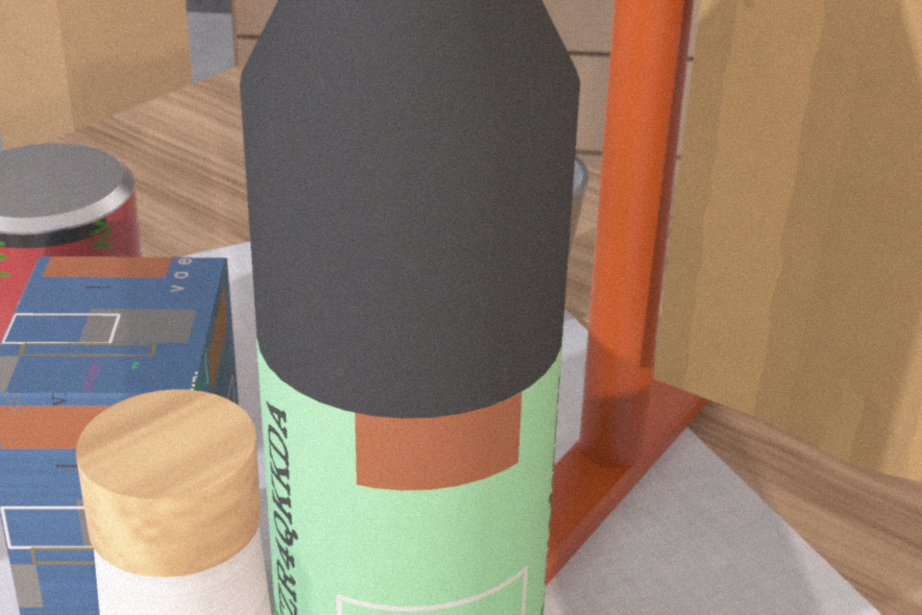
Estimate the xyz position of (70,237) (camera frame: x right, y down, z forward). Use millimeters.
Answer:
(-153, -27, 559)

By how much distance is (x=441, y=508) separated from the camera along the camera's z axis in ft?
1.289

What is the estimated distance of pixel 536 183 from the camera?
353 mm

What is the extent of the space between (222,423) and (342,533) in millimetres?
161

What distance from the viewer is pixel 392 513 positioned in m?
0.393

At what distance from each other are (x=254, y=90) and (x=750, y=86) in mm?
186

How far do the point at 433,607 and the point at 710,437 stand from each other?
0.248 m

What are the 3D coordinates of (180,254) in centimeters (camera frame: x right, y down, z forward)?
(-14.8, -2.8, 75.3)

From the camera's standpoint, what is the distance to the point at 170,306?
0.451 metres

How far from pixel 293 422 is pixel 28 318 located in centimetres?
10.6

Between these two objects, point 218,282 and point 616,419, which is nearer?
point 218,282

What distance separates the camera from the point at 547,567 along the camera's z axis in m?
0.538

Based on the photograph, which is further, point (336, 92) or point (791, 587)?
point (791, 587)

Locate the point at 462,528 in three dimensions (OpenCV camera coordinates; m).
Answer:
(0.000, 0.062, 0.399)

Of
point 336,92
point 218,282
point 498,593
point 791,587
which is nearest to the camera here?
point 336,92

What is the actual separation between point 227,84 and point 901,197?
22.88 inches

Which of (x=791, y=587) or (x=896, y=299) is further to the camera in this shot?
(x=791, y=587)

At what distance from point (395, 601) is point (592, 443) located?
19.1 cm

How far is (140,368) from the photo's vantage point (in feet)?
1.384

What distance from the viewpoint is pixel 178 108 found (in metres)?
0.907

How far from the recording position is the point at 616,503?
58.0cm

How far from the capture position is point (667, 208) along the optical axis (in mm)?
528

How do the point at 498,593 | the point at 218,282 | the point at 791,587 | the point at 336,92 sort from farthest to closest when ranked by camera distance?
the point at 791,587
the point at 218,282
the point at 498,593
the point at 336,92
